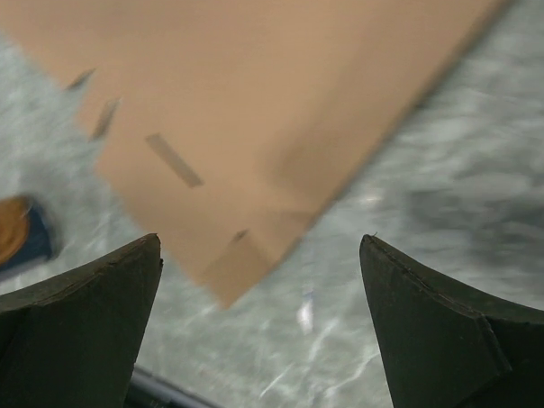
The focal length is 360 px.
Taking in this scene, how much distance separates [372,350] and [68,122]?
27.9 cm

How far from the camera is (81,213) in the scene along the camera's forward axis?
1.015 feet

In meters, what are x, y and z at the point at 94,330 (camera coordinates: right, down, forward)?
(-0.048, 0.034, 0.095)

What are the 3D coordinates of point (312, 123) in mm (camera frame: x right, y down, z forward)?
(21, -41, 181)

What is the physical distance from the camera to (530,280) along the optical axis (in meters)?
0.153

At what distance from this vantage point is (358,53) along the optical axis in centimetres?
16.0

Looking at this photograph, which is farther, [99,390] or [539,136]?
[539,136]

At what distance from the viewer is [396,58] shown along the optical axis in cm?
15.3

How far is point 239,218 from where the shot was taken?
0.223 m

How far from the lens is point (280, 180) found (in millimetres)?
200

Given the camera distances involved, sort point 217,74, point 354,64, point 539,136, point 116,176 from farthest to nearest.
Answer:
point 116,176
point 217,74
point 354,64
point 539,136

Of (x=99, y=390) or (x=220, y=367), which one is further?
(x=220, y=367)

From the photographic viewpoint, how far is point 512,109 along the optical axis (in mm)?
138

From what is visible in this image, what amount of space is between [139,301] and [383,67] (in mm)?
139

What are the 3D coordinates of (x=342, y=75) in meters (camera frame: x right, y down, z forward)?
(0.033, -0.061, 0.167)

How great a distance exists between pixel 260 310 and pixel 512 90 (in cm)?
18.3

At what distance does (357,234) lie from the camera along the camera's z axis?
0.187 metres

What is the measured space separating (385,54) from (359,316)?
5.40 inches

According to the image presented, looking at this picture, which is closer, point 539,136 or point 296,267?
point 539,136

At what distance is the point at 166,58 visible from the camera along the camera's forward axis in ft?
0.705

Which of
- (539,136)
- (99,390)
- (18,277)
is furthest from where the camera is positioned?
(18,277)

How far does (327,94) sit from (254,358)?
186 millimetres

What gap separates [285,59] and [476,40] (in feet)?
0.278
